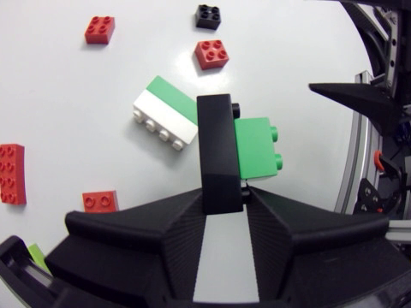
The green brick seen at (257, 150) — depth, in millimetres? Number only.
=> 109
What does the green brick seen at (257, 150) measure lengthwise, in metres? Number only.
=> 0.035
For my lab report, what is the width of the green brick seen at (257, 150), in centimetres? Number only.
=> 2.1
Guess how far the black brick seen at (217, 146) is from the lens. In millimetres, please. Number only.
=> 110
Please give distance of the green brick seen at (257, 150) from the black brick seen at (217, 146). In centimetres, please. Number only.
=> 2.3
